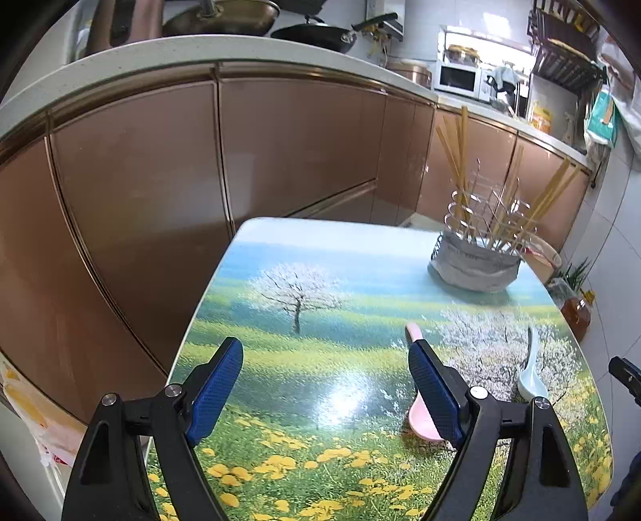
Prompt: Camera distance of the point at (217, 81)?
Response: Approx. 26.3 centimeters.

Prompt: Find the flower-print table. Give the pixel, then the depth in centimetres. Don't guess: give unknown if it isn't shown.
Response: (313, 289), 32.1 centimeters

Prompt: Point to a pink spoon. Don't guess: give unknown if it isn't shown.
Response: (421, 421)

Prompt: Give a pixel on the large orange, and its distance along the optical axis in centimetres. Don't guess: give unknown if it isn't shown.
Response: unknown

